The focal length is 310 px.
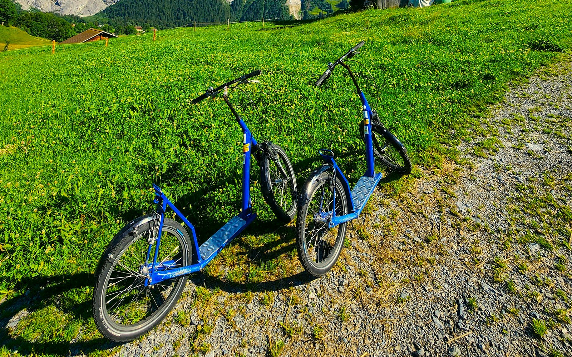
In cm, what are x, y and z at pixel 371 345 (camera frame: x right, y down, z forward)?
(83, 162, 297)

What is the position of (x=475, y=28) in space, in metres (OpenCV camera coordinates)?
(10.12, -8.04, 16.31)

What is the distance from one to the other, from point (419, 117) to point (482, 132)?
136 cm

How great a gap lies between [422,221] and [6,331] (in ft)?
17.3

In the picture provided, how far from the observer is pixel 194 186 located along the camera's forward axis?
17.3ft

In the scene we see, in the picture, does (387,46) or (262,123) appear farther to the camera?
(387,46)

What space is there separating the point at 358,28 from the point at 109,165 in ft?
69.4

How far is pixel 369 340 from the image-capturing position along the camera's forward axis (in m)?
3.02

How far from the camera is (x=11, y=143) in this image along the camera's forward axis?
280 inches

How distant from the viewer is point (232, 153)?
20.3 feet

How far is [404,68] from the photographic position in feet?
35.6

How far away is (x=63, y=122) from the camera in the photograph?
816 centimetres

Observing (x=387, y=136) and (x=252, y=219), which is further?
(x=387, y=136)

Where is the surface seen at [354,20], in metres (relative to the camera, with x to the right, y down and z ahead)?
(5.68, -13.23, 25.47)

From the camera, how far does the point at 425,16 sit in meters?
21.7

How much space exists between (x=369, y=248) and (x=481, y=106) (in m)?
6.17

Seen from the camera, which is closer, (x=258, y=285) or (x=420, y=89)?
(x=258, y=285)

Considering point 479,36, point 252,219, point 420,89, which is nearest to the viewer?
point 252,219

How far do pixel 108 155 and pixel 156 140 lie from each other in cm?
104

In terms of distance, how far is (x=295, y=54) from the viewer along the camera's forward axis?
50.0 ft

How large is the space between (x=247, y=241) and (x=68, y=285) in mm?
2277

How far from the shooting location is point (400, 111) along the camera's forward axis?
7.66 metres

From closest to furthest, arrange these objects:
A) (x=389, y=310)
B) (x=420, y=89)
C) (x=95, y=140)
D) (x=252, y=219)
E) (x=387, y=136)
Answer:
1. (x=389, y=310)
2. (x=252, y=219)
3. (x=387, y=136)
4. (x=95, y=140)
5. (x=420, y=89)
